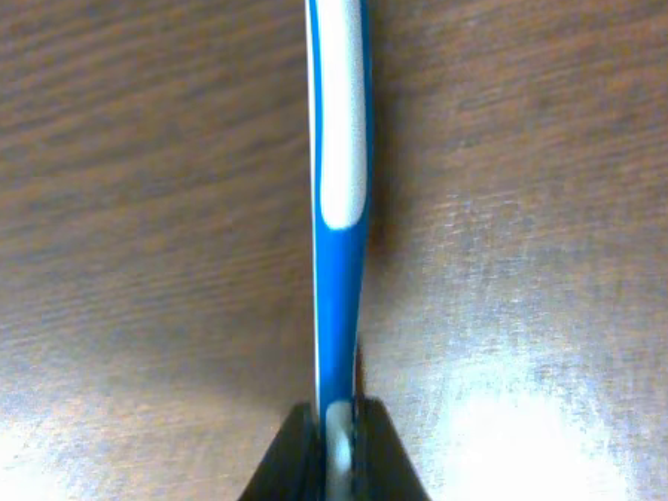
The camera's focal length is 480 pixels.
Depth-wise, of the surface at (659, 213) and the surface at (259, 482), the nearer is the surface at (259, 482).
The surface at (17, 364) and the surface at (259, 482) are 6.9 centimetres apart.
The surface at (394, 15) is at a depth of 8.4 centimetres.
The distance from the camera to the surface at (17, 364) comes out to 10.2 centimetres.
